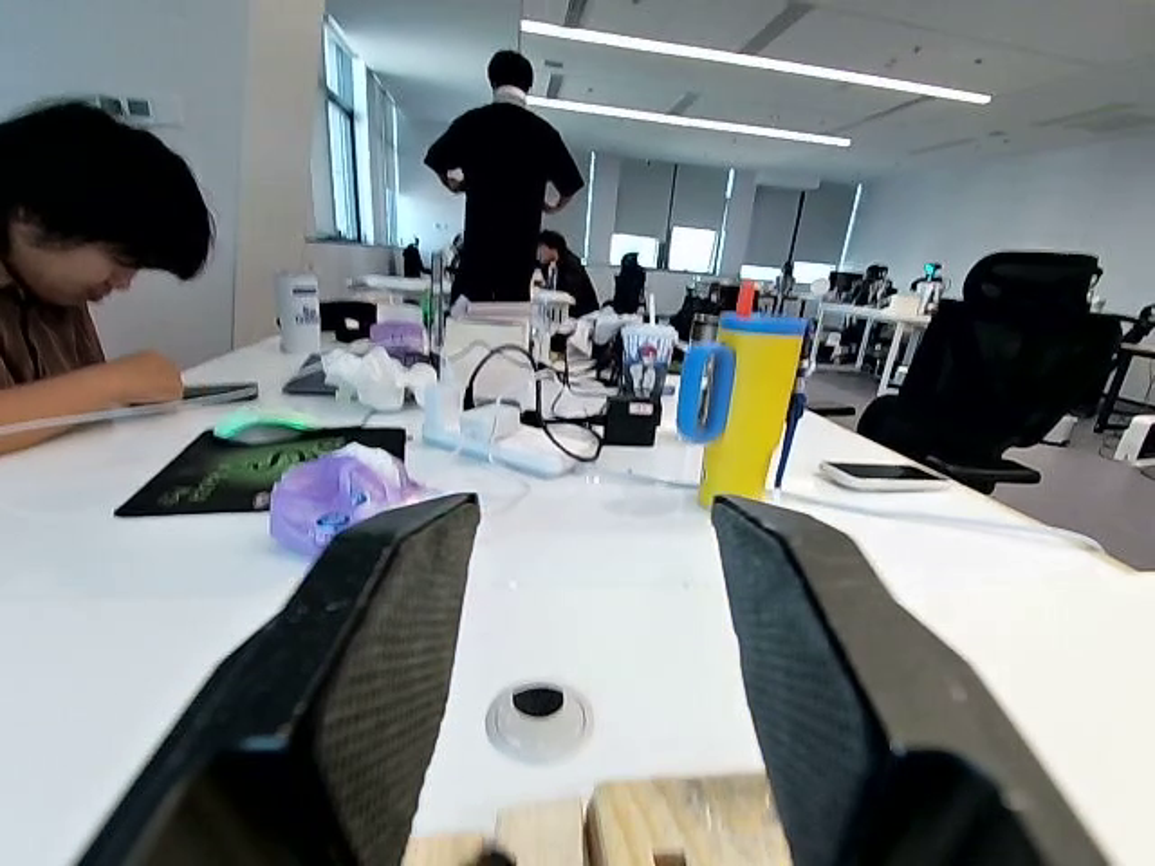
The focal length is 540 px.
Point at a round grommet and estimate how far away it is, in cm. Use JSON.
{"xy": [538, 722], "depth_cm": 29.9}
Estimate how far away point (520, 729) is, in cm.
29.4
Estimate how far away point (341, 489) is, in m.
0.43
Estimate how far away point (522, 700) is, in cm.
31.1
